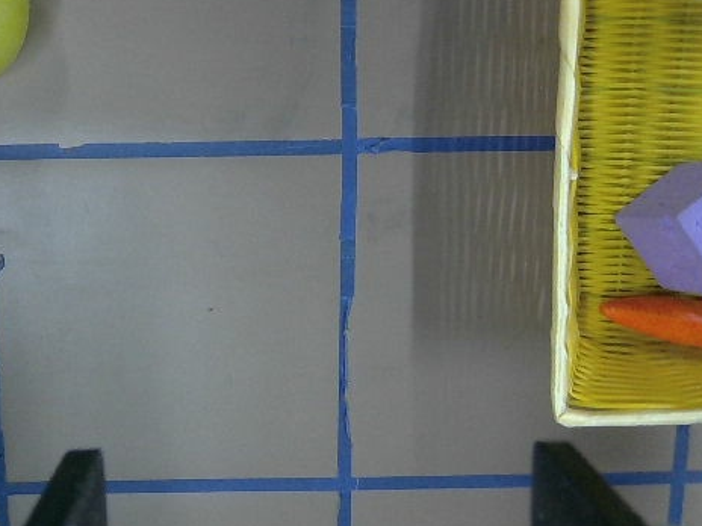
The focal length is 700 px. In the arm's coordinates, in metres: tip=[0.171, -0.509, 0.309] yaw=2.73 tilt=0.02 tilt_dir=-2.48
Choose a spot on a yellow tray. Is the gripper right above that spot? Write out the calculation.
Yellow tray: pixel (649, 89)
Spot straight below the gripper: (280, 254)
Offset right in the image ≈ 0.236 m
Offset up in the image ≈ 0.103 m
Image right, in the arm's axes = (cos(yaw), sin(yaw)) = (cos(2.73), sin(2.73)) = (-0.916, 0.400)
Image up, in the arm's axes = (-sin(yaw), cos(yaw)) = (-0.400, -0.916)
Move = offset right * image right + offset up * image up = 0.236 * (-0.916, 0.400) + 0.103 * (-0.400, -0.916) = (-0.257, 0.000) m
Target = tip + move = (0.171, -0.509) + (-0.257, 0.000) = (-0.086, -0.509) m
Length of the move = sqrt((-0.257)^2 + 0.000^2) = 0.257 m
Lined up (within 0.02 m)? 0.257 >= 0.02, so no
